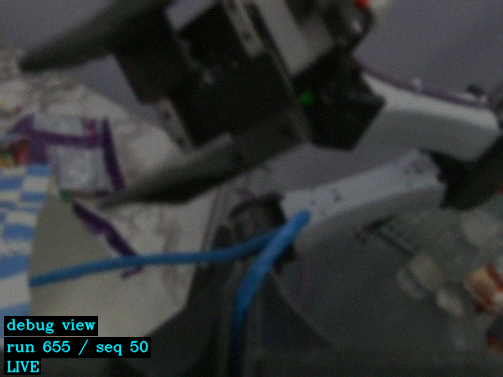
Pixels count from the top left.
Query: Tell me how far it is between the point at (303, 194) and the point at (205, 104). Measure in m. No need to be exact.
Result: about 0.28 meters
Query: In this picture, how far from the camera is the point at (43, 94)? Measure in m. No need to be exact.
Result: about 0.71 meters
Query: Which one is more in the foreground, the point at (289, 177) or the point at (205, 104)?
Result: the point at (205, 104)
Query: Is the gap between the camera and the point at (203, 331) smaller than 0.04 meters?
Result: no
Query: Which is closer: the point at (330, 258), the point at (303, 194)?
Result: the point at (303, 194)
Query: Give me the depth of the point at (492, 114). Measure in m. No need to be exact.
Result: about 0.51 meters
